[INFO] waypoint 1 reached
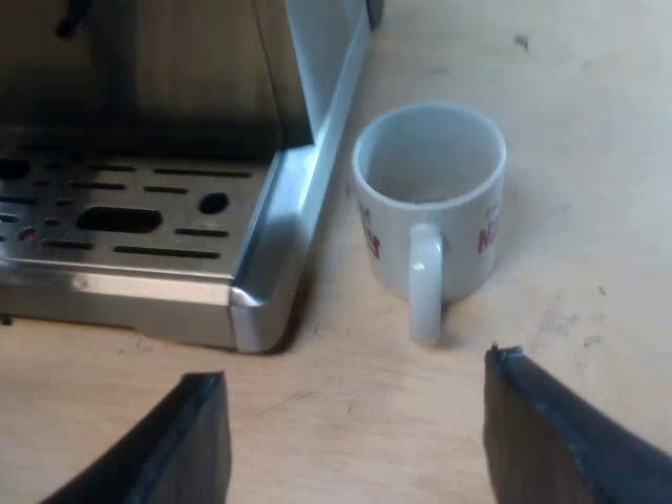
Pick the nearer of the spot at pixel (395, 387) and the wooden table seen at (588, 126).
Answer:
The spot at pixel (395, 387)
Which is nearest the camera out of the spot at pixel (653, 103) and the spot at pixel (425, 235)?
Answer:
The spot at pixel (425, 235)
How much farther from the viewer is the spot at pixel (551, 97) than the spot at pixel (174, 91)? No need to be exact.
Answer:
Approximately 10 cm
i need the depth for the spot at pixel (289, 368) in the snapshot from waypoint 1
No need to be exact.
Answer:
Approximately 38 cm
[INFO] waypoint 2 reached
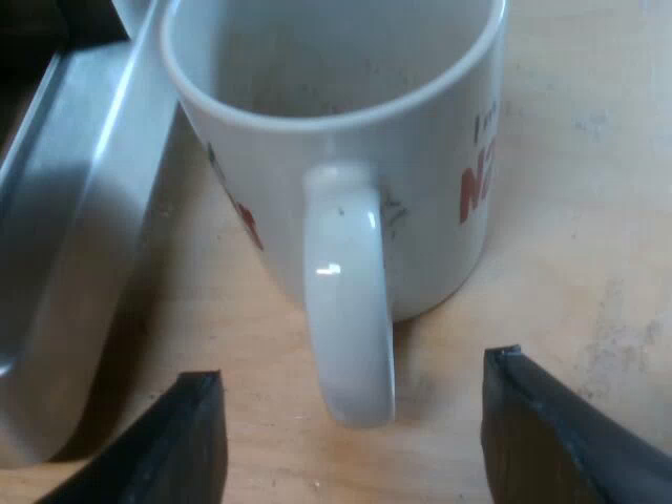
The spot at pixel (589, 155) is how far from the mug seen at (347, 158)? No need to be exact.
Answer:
Approximately 13 cm
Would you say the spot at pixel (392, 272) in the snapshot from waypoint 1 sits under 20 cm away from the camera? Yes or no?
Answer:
No
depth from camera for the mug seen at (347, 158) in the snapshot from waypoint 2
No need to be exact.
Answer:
Approximately 14 cm
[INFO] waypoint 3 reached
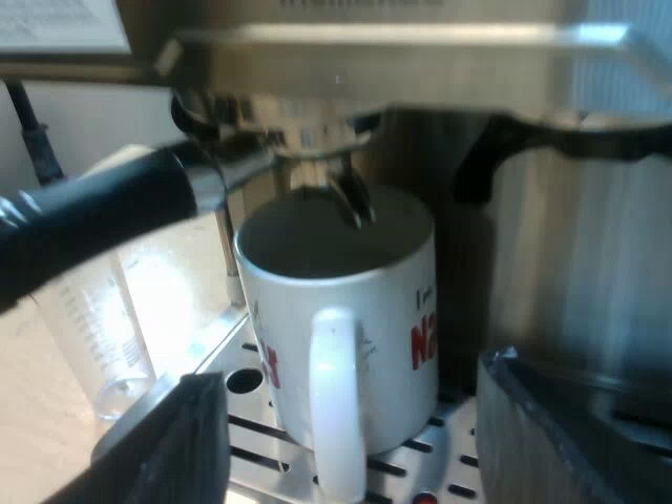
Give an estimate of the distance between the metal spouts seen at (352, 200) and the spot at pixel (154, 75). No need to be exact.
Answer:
Approximately 9 cm
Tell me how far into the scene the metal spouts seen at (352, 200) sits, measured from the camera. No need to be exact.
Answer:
Approximately 24 cm
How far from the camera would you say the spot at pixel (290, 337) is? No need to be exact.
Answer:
Approximately 25 cm
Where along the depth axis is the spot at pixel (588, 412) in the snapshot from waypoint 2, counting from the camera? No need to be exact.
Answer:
Approximately 9 cm
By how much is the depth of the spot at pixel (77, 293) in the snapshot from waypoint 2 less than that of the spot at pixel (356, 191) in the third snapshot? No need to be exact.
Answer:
6 cm
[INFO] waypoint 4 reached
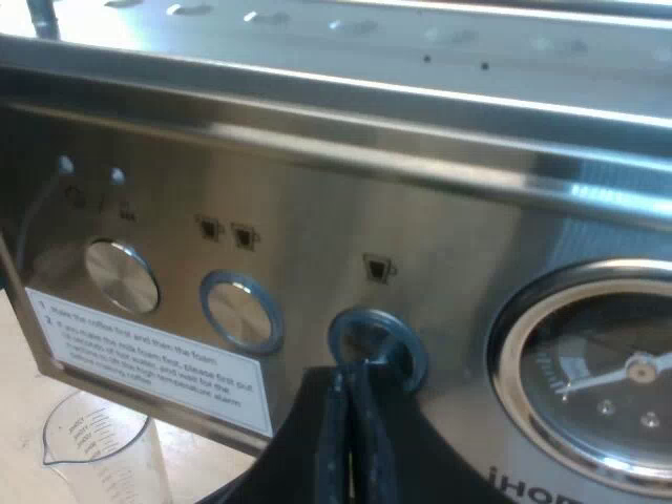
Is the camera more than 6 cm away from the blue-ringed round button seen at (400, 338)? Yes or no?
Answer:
Yes
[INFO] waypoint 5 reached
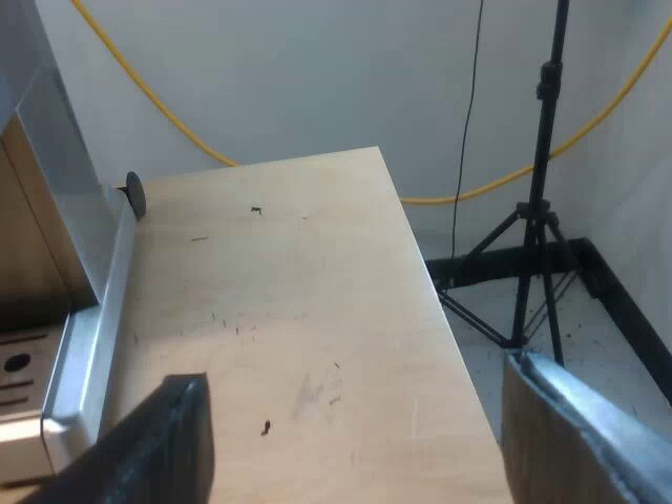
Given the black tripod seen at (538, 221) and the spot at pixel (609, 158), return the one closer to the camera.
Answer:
The black tripod seen at (538, 221)
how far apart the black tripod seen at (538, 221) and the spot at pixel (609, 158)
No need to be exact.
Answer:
Approximately 39 cm
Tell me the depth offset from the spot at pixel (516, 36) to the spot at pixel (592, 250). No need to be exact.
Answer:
Approximately 42 cm
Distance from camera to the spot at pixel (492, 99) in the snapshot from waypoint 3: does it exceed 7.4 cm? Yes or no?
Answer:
Yes
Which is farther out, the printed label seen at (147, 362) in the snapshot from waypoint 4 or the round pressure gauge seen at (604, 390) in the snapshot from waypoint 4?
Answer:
The printed label
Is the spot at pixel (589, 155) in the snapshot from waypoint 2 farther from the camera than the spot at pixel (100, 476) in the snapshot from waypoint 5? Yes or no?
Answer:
Yes
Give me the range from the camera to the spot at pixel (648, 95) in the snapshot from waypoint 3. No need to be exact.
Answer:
Approximately 13 cm
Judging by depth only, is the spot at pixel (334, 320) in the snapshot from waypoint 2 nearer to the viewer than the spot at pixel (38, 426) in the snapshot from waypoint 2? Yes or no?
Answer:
Yes
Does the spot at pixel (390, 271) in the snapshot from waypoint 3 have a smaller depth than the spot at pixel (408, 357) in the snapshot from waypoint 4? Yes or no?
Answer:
No
